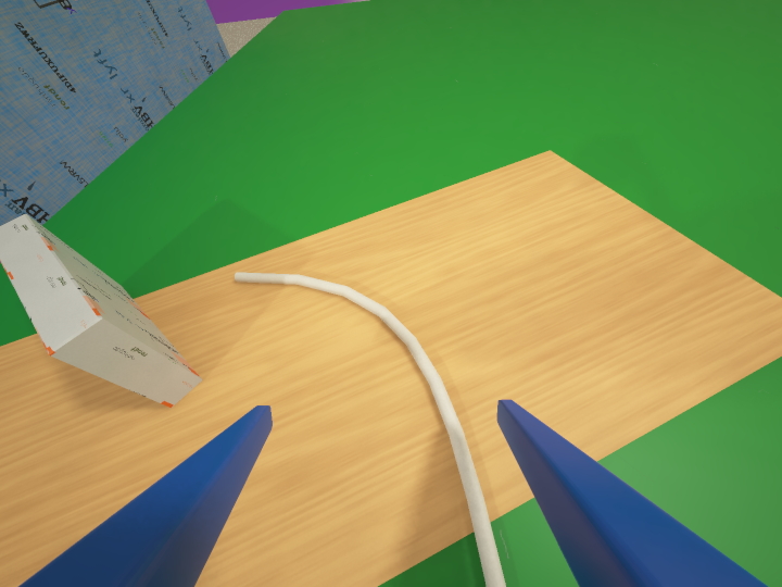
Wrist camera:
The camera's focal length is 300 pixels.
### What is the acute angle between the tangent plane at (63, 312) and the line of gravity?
90°

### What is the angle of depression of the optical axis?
53°

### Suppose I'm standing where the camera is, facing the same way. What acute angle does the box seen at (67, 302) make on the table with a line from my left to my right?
39°

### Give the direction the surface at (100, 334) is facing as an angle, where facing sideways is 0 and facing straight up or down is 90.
0°

